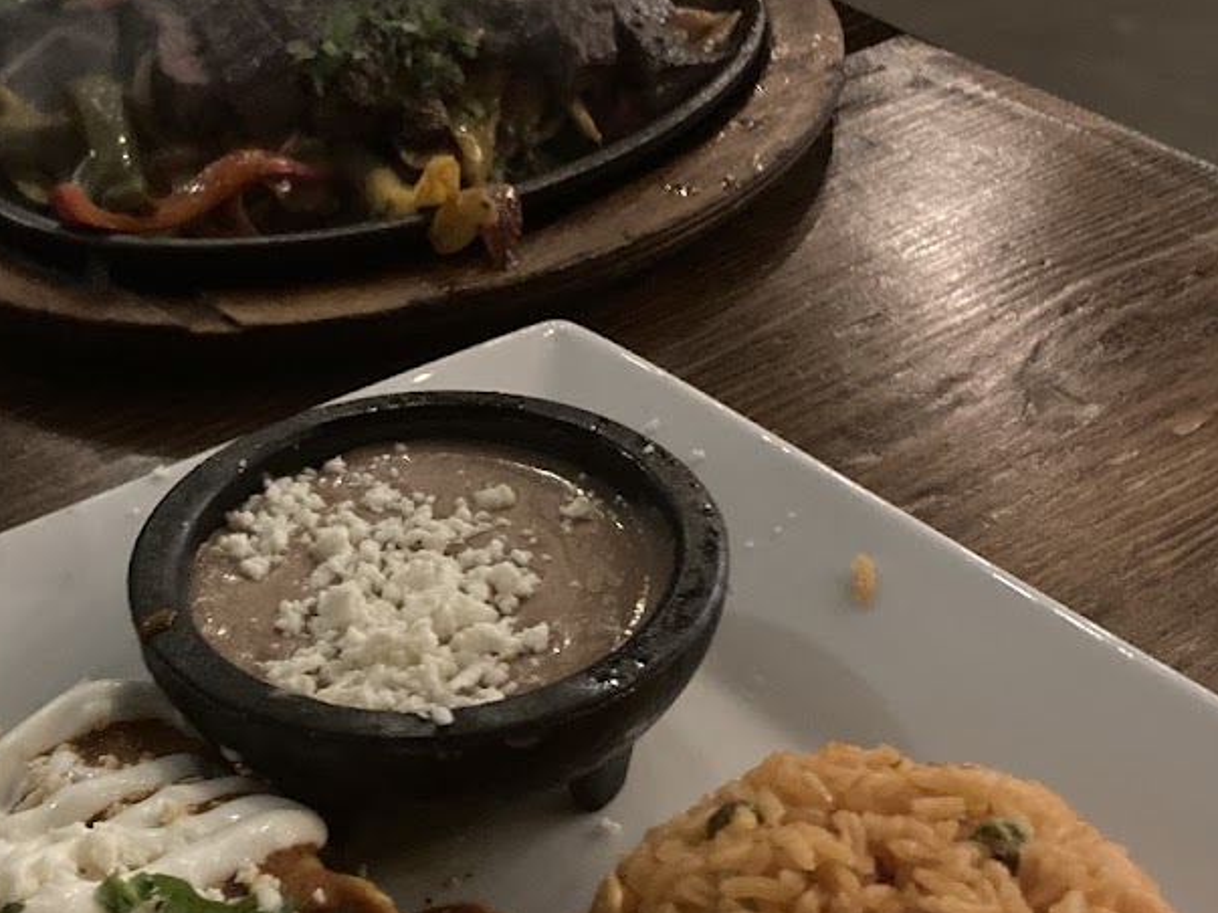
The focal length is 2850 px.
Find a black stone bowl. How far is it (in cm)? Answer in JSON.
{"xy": [473, 734], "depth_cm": 55.5}
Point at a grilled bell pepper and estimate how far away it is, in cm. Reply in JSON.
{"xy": [186, 192], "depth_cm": 76.8}
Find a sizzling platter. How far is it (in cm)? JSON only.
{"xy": [356, 93], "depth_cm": 77.4}
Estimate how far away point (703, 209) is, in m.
0.768
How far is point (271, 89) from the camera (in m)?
0.781
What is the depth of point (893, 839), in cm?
54.0
